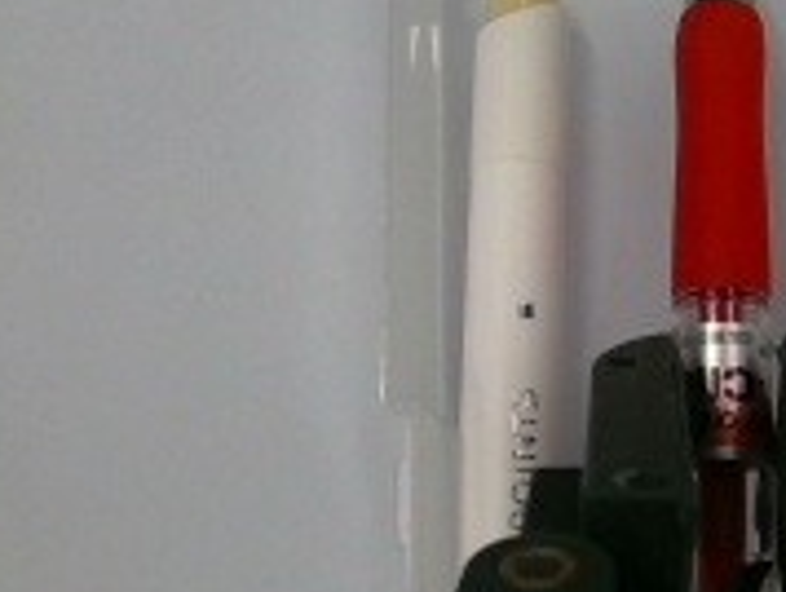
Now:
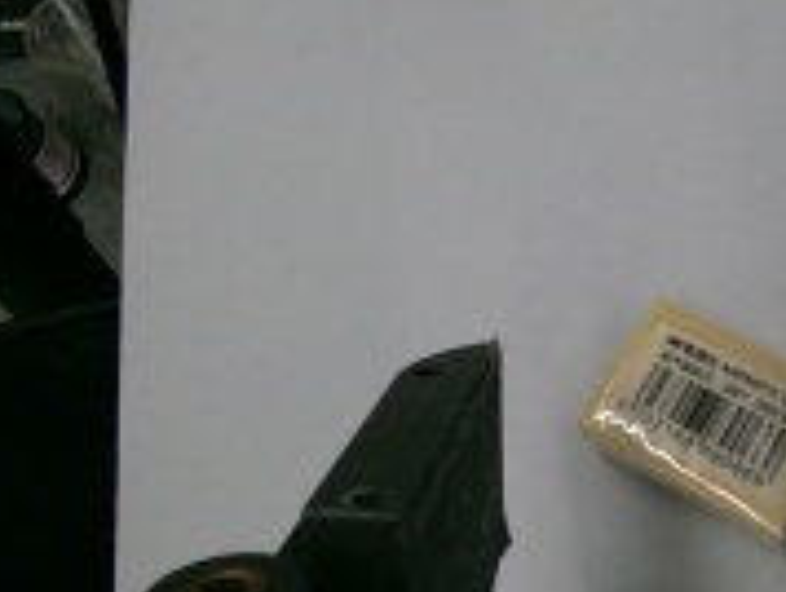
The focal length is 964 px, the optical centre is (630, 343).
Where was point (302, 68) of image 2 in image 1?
out of view
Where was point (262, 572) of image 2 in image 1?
on the gripper
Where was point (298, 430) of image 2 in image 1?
out of view
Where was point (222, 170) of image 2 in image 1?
out of view
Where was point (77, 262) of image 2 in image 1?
out of view
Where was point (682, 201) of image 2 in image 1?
out of view
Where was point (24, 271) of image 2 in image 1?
out of view
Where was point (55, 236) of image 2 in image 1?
out of view
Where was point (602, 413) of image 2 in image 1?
out of view
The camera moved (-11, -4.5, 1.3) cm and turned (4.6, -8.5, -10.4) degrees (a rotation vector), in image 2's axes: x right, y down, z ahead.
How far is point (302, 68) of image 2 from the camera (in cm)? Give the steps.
Match in image 1: out of view, so can't triangulate
Depth by eye ≈ 18.0 cm
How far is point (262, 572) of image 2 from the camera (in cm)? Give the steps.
Match in image 1: it moves with the camera, so can't triangulate
Depth by eye ≈ 6.8 cm
